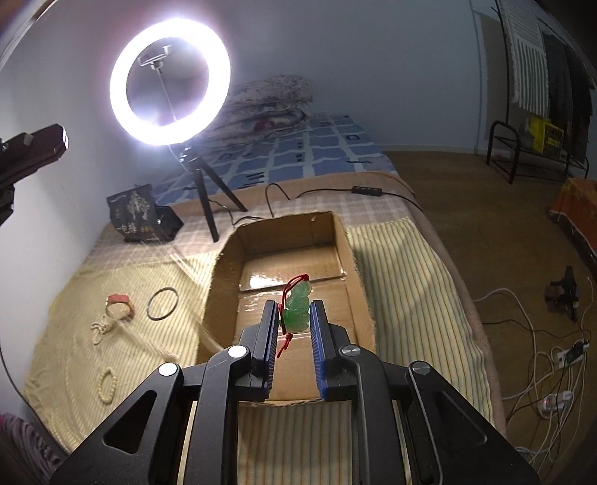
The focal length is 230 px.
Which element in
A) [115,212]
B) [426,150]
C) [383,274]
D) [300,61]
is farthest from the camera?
[426,150]

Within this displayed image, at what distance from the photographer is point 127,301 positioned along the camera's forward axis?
0.32m

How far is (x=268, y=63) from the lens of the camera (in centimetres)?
113.9

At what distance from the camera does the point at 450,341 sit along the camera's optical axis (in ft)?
0.69

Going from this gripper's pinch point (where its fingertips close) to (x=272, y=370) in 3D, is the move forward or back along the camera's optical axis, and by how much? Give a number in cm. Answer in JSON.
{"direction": "back", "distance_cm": 5.3}

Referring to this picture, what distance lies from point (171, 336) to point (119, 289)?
227 mm

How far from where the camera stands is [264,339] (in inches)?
3.39

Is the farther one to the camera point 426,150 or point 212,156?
point 426,150

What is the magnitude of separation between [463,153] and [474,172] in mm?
385

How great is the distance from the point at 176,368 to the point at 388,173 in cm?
62.5

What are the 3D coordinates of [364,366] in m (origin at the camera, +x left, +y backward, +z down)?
(-0.024, -0.067, 0.040)

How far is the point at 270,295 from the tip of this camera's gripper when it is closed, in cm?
19.5

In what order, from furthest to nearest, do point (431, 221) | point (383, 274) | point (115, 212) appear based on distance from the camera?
point (431, 221) > point (115, 212) > point (383, 274)

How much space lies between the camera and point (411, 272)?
0.979 ft

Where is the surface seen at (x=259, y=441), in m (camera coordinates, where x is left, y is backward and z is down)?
(0.036, -0.176, 0.203)

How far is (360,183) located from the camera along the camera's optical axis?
528mm

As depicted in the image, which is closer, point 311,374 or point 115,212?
point 311,374

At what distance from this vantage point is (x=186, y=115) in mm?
342

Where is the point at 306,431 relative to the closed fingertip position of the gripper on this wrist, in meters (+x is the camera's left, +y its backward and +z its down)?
(-0.012, -0.050, 0.151)

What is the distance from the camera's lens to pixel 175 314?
1.072ft

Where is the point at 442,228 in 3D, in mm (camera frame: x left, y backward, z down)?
(-641, -839, -83)

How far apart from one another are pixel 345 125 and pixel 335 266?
1.03 m

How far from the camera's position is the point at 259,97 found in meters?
0.91

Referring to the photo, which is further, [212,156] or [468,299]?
[212,156]

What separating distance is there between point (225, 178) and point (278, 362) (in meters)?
0.68

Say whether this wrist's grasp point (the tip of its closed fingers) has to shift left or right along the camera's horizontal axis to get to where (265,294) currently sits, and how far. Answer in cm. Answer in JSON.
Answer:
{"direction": "left", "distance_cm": 4.1}

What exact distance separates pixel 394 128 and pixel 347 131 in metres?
0.71
